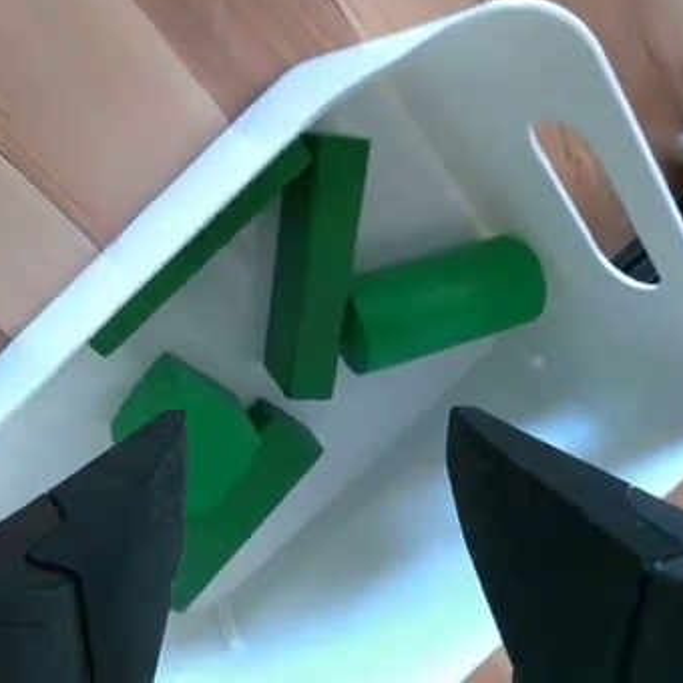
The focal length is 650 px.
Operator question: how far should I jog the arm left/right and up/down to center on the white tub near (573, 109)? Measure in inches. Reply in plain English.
Relative to where the gripper currently aims, the white tub near (573, 109) lies 2.1 inches to the right and 2.0 inches up.
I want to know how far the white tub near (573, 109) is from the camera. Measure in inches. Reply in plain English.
The estimated depth of the white tub near (573, 109) from the camera is 5.3 inches.
